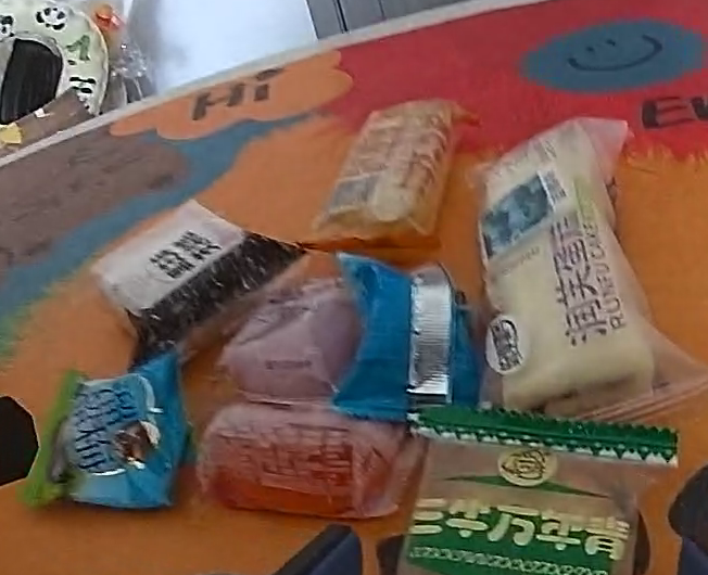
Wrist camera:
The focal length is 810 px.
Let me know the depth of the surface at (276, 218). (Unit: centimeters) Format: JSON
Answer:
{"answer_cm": 34}
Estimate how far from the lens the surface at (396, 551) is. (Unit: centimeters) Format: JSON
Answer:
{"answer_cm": 19}
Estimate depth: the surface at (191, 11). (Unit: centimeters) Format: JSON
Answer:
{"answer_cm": 182}
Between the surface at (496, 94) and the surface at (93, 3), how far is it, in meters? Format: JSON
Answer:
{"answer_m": 1.55}
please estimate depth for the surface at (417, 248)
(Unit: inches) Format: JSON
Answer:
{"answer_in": 11}
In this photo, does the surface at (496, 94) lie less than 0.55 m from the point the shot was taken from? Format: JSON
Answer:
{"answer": true}
